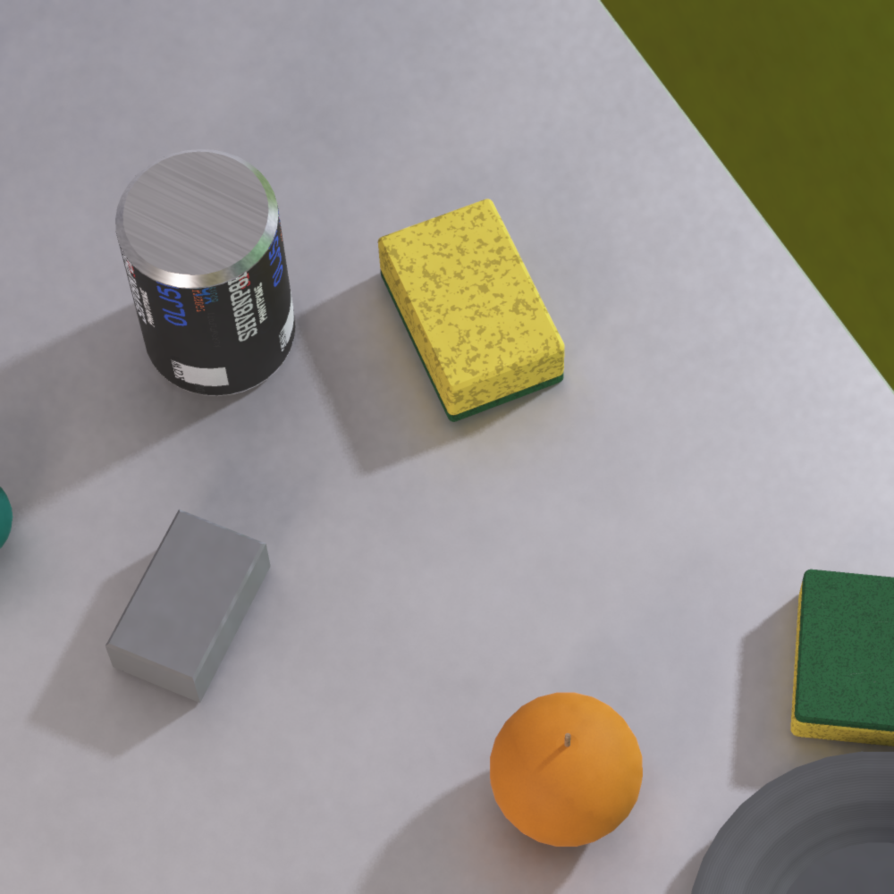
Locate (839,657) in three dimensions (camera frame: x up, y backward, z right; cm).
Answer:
(-9.4, -114.1, 17.5)

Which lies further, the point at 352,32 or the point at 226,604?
the point at 352,32

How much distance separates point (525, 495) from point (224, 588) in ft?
0.498

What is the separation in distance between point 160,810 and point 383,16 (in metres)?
0.445

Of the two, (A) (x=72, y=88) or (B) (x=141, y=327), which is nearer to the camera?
(B) (x=141, y=327)

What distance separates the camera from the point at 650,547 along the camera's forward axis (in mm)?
1194

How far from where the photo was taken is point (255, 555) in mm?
1167

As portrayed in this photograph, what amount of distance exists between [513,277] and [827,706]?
0.257m

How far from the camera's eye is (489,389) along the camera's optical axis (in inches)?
47.69

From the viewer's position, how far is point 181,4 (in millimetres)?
1345

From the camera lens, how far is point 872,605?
1152 mm

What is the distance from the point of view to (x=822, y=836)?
1.121 meters

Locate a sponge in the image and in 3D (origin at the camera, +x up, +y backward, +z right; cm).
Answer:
(471, 309), at (6.5, -121.7, 1.2)

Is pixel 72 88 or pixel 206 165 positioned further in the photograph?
pixel 72 88

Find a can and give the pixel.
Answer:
[207,271]

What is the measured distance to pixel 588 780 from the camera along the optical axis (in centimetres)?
108.2

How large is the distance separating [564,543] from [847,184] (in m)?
0.740

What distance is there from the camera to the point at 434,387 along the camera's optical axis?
4.046 ft

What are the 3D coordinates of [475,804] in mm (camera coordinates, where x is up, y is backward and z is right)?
(-159, -1139, 13)
